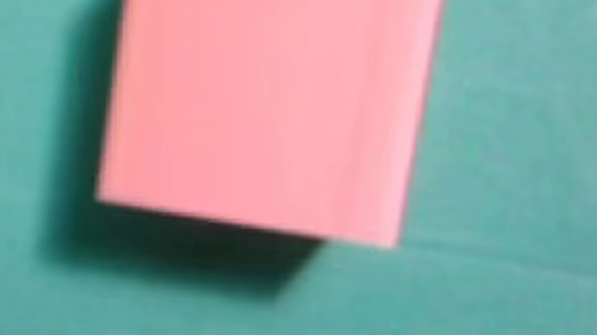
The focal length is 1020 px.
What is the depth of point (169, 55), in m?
0.10
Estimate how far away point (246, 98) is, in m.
0.10
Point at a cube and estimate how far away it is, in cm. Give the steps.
Location: (279, 30)
Edges: (118, 42), (426, 93)
Size in pixels = √((426 - 118)² + (93 - 42)²) = 312 px
True size ≈ 3.0 cm
Distance = focal length · true size / size in pixels = 1020 · 3.0 / 312 = 9.8 cm
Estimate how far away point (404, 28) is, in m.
0.10
